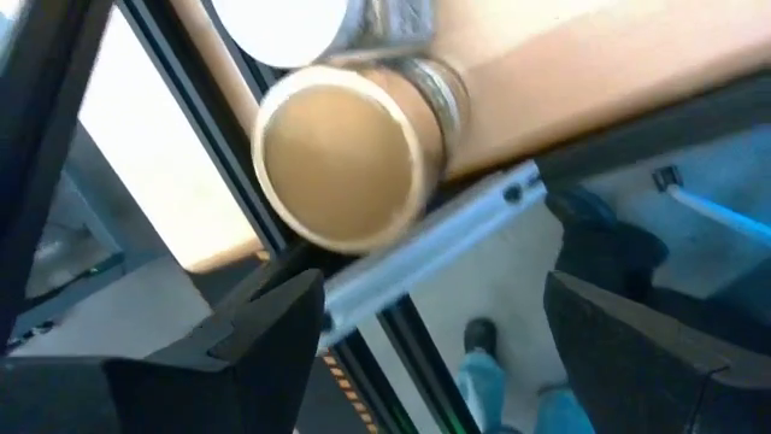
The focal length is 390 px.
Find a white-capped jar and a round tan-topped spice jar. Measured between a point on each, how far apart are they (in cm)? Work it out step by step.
White-capped jar: at (295, 34), depth ≈ 11.3 cm
Round tan-topped spice jar: at (349, 156), depth ≈ 11.9 cm
Difference in the image plane ≈ 3.8 cm
Depth difference = 11.9 - 11.3 = 0.6 cm
Distance = √(difference in the image plane² + depth difference²) = √(3.8² + 0.6²) = 3.8 cm
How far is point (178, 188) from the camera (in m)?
0.306
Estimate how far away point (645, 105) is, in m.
0.183
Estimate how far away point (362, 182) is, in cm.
12.2
